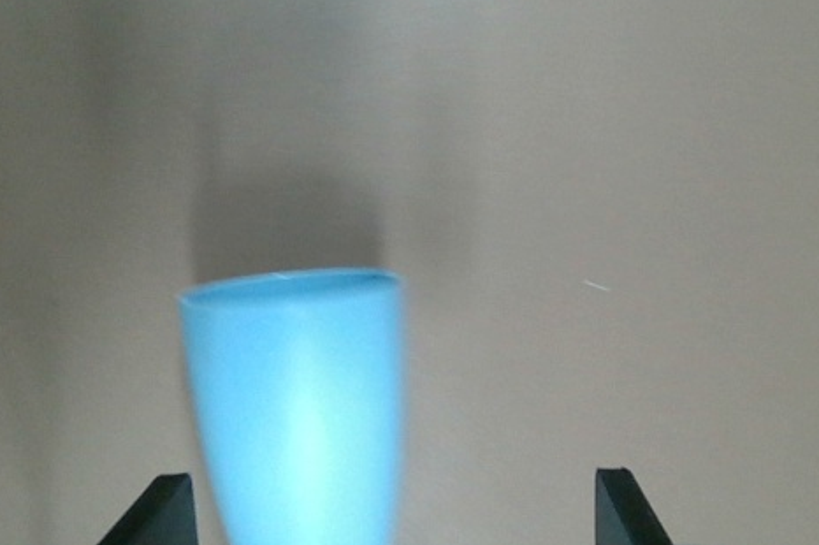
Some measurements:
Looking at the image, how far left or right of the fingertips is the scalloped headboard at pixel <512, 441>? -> Not visible.
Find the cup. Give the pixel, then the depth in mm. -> <297, 428>, 203 millimetres
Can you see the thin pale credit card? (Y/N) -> N.
